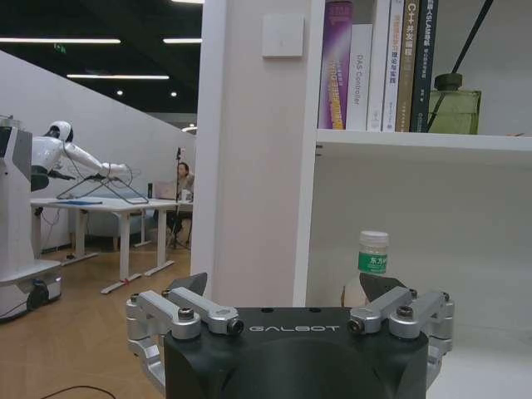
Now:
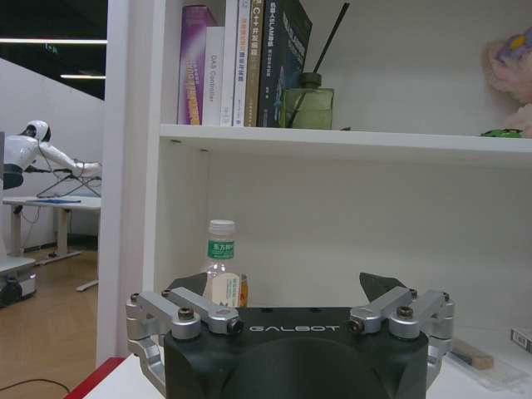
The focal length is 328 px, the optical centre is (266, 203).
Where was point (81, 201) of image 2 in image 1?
[102, 202]
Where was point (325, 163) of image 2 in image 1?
[441, 168]
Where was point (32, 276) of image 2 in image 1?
[58, 279]
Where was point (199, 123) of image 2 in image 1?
[342, 127]
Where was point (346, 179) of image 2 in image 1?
[463, 185]
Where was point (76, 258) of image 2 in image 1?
[95, 259]
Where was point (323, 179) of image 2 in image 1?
[439, 185]
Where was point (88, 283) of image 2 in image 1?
[112, 286]
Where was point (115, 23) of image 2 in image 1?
[211, 21]
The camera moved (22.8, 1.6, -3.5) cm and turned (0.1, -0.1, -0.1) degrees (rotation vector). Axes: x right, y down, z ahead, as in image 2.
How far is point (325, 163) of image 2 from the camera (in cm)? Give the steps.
In image 1: (441, 168)
Lens distortion: small
With the camera's turn undone = (441, 168) rotated by (-0.1, 0.1, 0.1) degrees = (442, 169)
Parallax in x = 442 - 325 = 117 px
Pixels from centre = 442 - 266 = 176 px
Depth = (focal length * move right - pixels from centre * move ahead) / parallax = (328 * 22.8 - 176 * (-3.5)) / 117 = (7478.4 - (-616)) / 117 = 8094.4 / 117 = 69.2 cm
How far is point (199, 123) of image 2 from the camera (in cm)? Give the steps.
In image 1: (342, 127)
Lens distortion: small
With the camera's turn undone = (342, 127) rotated by (-0.1, 0.1, 0.1) degrees = (343, 128)
Parallax in x = 343 - 199 = 144 px
Pixels from centre = 343 - 266 = 77 px
Depth = (focal length * move right - pixels from centre * move ahead) / parallax = (328 * 22.8 - 77 * (-3.5)) / 144 = (7478.4 - (-269.5)) / 144 = 7747.9 / 144 = 53.8 cm
